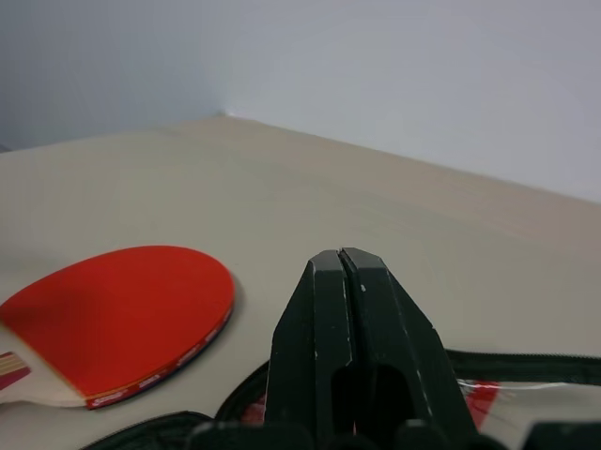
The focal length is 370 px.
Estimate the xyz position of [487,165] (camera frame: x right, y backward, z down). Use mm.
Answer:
(292, -561, -93)

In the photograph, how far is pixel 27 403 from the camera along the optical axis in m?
0.210

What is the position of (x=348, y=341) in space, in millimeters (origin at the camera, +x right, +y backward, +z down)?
(9, -62, 19)

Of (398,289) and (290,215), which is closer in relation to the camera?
(398,289)

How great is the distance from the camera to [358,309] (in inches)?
2.69

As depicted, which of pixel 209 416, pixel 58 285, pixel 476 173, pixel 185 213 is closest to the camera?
pixel 209 416

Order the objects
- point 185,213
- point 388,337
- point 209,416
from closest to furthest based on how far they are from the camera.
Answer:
point 388,337 < point 209,416 < point 185,213

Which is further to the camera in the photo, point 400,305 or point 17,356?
point 17,356

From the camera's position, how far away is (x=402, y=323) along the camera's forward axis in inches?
2.58

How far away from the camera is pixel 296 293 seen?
79 millimetres

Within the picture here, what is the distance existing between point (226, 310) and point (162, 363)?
0.058 meters

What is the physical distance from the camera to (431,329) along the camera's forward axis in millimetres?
67

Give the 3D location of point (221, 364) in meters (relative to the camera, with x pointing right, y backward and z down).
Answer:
(-0.049, -0.241, 0.090)

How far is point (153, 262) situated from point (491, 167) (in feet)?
1.636

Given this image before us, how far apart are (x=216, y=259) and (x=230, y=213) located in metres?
0.090

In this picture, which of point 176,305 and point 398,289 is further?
point 176,305

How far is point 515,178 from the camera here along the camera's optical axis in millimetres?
544

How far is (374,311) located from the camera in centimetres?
6.7

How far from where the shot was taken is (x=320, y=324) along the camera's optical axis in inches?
2.58

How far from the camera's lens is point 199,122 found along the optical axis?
0.784m

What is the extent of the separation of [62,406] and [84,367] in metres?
0.022

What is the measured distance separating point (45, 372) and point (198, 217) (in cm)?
22.4

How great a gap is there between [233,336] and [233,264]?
0.279 ft
